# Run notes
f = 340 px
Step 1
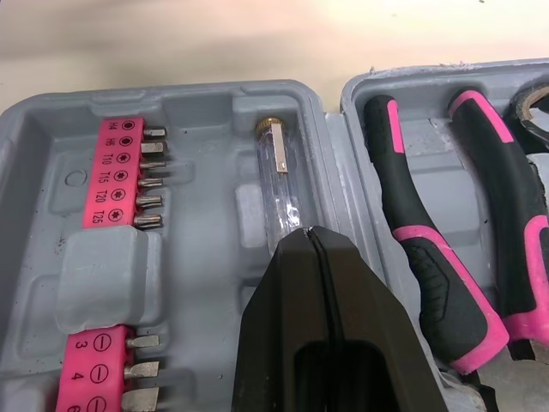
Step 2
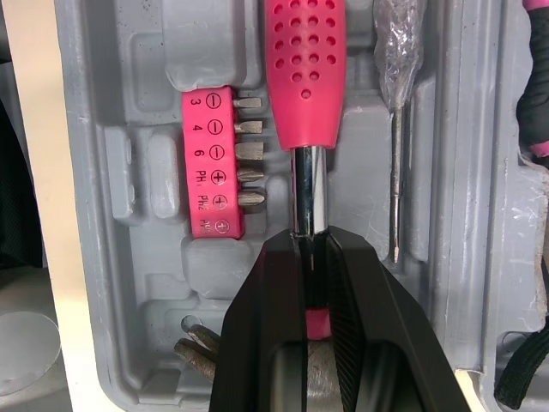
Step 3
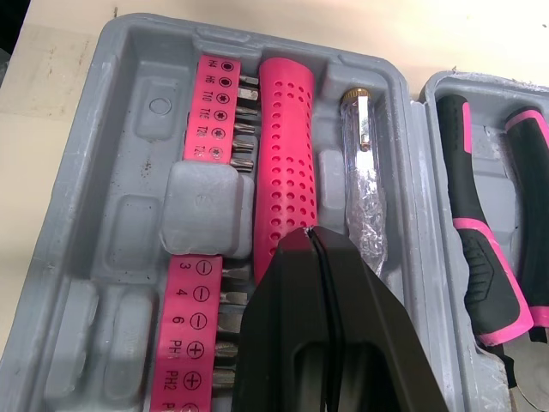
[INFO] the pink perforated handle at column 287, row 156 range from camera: 12.1 centimeters
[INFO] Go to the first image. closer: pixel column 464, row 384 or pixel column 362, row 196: Pixel column 464, row 384
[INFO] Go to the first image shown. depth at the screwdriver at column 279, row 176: 12.2 centimeters
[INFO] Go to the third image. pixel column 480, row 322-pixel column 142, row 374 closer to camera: Pixel column 142, row 374
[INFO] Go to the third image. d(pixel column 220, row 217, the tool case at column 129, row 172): 4.2 centimeters
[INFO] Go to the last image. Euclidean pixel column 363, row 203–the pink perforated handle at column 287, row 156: 3.3 centimeters
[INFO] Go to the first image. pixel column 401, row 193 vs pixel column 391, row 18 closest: Pixel column 401, row 193
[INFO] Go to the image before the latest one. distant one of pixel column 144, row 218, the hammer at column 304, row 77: Pixel column 144, row 218
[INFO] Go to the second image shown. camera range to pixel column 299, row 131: 9.3 centimeters
